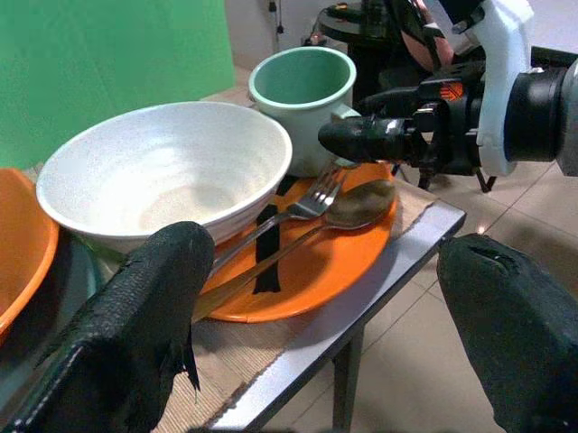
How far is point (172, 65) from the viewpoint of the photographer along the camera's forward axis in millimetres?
424

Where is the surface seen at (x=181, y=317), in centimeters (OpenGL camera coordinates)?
(-2.4, -2.2, -8.0)

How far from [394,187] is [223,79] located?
0.305 metres

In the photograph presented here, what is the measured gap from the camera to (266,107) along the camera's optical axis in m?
0.271

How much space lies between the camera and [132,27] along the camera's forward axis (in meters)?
0.373

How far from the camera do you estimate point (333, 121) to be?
26.9 centimetres

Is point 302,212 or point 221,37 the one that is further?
point 221,37

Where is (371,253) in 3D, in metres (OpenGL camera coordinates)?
(0.054, -0.023, -0.246)

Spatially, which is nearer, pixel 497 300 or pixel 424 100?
pixel 497 300

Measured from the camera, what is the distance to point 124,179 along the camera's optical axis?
27.9 centimetres

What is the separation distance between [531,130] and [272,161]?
0.498ft

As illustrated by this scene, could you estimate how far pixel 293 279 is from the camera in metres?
0.241

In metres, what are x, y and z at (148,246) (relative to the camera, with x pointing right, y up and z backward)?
(-0.030, -0.006, -0.078)

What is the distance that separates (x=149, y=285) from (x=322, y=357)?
0.174 meters

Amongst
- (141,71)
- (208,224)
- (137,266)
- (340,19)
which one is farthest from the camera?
(340,19)

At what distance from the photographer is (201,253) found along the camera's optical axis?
0.304 ft

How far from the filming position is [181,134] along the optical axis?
0.986ft

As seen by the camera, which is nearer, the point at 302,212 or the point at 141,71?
the point at 302,212

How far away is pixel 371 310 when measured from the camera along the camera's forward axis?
0.236m

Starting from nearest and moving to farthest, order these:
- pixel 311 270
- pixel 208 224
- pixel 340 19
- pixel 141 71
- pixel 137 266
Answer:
pixel 137 266
pixel 208 224
pixel 311 270
pixel 141 71
pixel 340 19

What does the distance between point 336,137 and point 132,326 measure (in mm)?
209

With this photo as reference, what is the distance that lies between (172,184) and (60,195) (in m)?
0.088

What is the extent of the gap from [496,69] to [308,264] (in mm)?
154
